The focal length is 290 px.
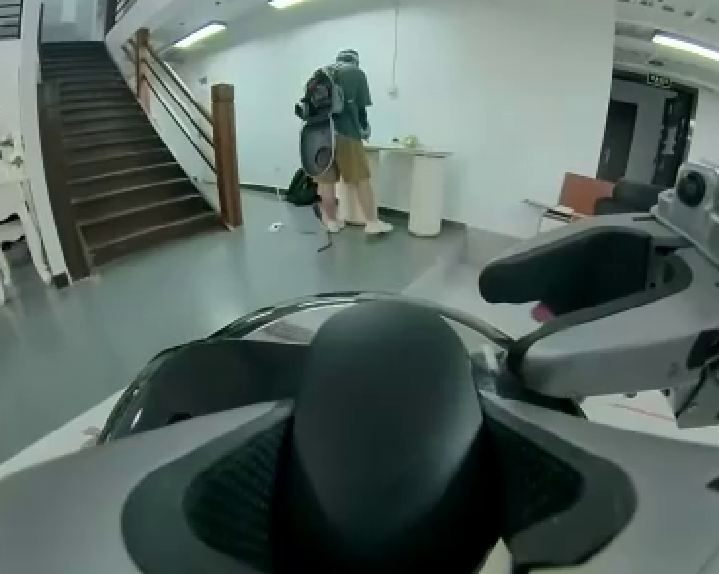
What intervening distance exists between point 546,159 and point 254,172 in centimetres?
371.6

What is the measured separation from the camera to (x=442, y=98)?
2320mm

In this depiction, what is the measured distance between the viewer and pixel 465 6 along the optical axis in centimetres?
183.0

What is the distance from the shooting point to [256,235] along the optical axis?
2.50 metres

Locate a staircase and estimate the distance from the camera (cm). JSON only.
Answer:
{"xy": [124, 174], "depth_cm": 226.4}

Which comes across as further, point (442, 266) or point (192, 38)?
point (192, 38)

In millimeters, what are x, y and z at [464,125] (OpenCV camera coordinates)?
(938, -1456, 2331)

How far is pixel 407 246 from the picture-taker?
7.719 ft

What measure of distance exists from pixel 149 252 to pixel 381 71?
8.853 feet

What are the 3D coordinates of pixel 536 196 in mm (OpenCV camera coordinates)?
(1550, -781, 2248)

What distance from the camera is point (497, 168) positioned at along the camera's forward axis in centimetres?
233.6

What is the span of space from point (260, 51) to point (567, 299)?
4.52 metres

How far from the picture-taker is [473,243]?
102.35 inches

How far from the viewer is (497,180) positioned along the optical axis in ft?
7.81

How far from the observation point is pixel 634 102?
375.0cm

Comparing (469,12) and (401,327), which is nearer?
(401,327)

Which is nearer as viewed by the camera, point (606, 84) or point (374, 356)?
point (374, 356)

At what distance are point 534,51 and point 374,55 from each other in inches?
60.94
